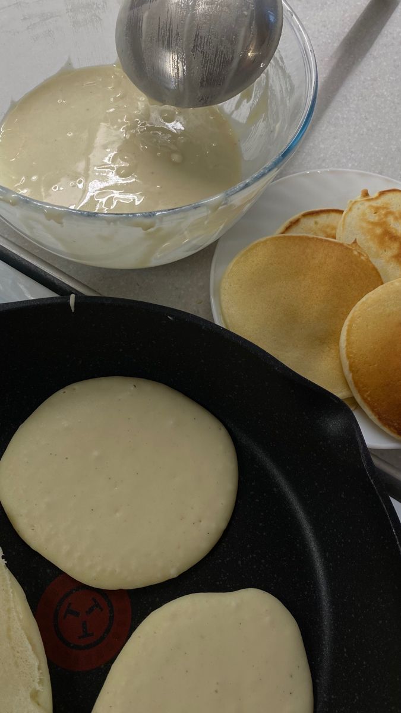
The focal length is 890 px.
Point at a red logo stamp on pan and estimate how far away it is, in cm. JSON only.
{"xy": [82, 624], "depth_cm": 45.5}
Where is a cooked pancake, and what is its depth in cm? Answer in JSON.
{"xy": [297, 302], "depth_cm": 46.9}
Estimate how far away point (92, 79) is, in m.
0.476
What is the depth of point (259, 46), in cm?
41.7
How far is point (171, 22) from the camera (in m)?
0.403
